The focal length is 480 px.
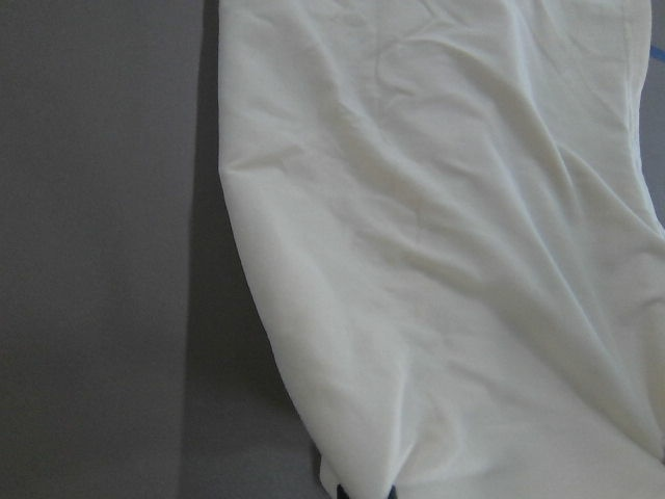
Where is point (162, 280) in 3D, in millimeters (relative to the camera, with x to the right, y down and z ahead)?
(-67, 11, 191)

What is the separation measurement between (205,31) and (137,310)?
0.124 meters

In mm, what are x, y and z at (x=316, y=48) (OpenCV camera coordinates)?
(-8, -99, 235)

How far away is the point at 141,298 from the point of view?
0.612ft

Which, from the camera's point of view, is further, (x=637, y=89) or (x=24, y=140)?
(x=637, y=89)

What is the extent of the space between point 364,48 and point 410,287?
4.95 inches

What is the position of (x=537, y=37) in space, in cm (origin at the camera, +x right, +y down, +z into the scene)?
(13.3, -13.9, 31.3)

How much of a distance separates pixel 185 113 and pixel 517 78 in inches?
7.57

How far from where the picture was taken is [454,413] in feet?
0.728

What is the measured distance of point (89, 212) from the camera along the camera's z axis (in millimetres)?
183

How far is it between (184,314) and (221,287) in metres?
0.018

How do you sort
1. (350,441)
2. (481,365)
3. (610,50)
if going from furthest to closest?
1. (610,50)
2. (481,365)
3. (350,441)

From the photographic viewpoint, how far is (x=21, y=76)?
17.9 cm

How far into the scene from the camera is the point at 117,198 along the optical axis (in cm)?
18.8

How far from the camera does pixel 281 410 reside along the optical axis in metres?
0.205

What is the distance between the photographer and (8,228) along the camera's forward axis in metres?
0.171

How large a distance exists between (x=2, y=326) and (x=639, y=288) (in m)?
0.316

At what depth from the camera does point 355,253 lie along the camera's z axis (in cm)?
21.8

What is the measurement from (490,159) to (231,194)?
5.59 inches

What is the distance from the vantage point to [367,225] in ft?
0.731

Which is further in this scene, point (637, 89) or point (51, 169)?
point (637, 89)

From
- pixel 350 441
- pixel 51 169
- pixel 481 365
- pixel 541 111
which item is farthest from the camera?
pixel 541 111

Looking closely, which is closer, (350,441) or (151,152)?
(350,441)
